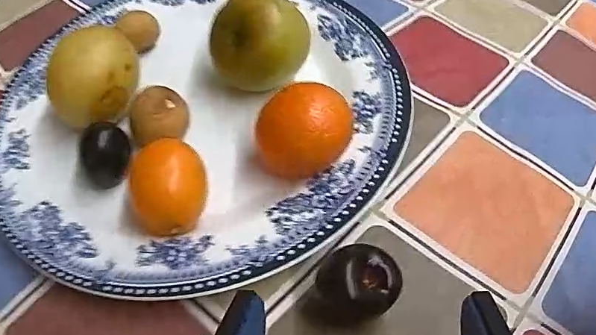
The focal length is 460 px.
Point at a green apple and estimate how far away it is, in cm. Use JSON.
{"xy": [257, 33], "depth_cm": 19.1}
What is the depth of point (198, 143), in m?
0.20
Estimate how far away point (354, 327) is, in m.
0.16
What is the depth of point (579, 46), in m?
0.29
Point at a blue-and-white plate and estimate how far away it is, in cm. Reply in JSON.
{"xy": [75, 231], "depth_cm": 15.5}
